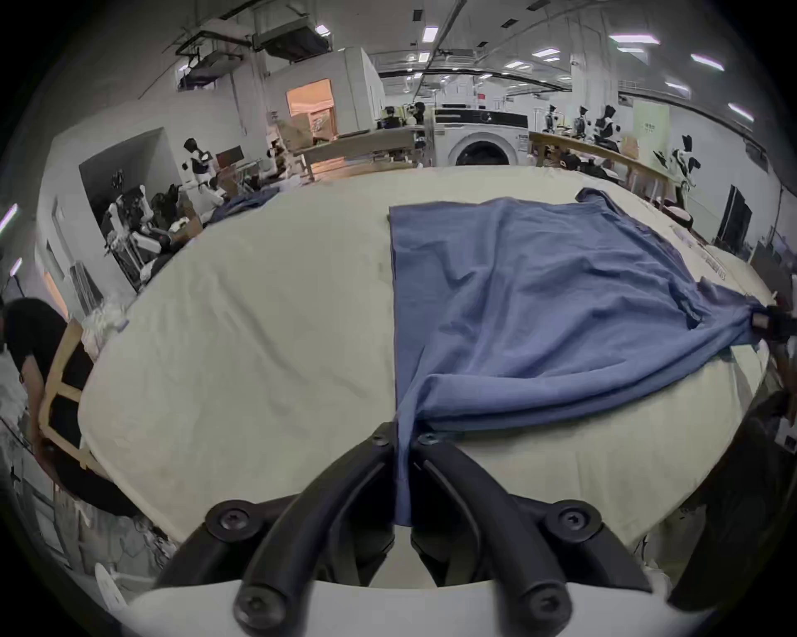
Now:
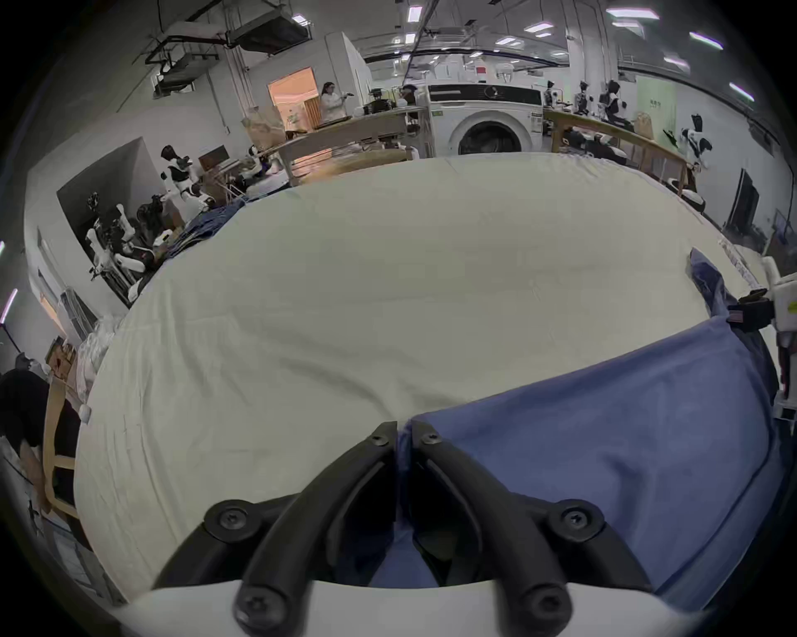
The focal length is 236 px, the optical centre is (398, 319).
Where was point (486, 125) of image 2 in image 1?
[481, 144]
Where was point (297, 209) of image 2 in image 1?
[334, 192]
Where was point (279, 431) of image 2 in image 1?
[343, 262]
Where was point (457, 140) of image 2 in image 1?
[455, 157]
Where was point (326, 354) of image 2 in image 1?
[369, 239]
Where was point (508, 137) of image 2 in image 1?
[499, 156]
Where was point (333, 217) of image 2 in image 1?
[364, 195]
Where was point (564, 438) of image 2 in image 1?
[482, 250]
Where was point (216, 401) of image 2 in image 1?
[295, 262]
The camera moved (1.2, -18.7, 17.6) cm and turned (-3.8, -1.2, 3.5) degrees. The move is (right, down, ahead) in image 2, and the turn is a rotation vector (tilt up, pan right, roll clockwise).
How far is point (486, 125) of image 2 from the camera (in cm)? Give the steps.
In image 1: (481, 144)
Lens distortion: too large to triangulate
Depth ≈ 83.3 cm
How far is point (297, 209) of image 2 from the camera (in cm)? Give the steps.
In image 1: (334, 192)
Lens distortion: too large to triangulate
Depth ≈ 47.4 cm
